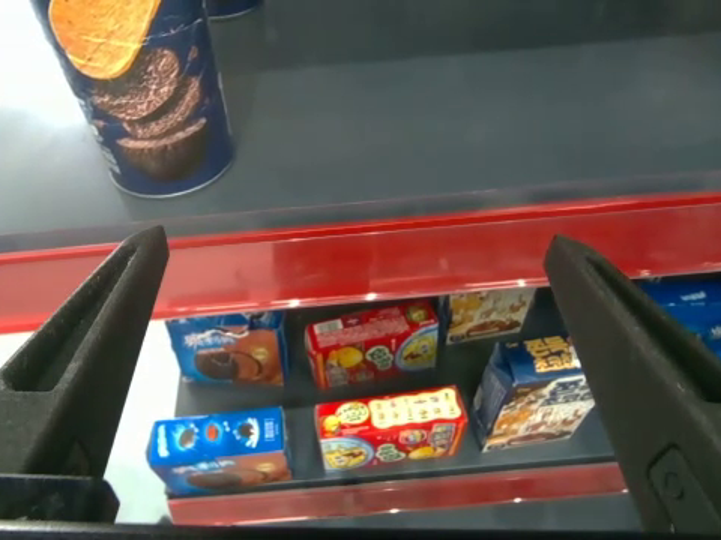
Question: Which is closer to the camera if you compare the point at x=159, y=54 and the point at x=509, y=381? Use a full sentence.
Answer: In this photo, of the point at x=159, y=54 and the point at x=509, y=381, the one closer to the camera is the point at x=159, y=54.

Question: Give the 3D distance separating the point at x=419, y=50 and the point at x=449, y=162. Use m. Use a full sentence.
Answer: The real-world distance between the point at x=419, y=50 and the point at x=449, y=162 is approximately 0.120 meters.

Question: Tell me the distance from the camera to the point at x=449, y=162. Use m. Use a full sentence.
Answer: The point at x=449, y=162 is at a depth of 0.240 meters.

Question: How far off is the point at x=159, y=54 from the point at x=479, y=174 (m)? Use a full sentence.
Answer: The point at x=479, y=174 and the point at x=159, y=54 are 0.146 meters apart.

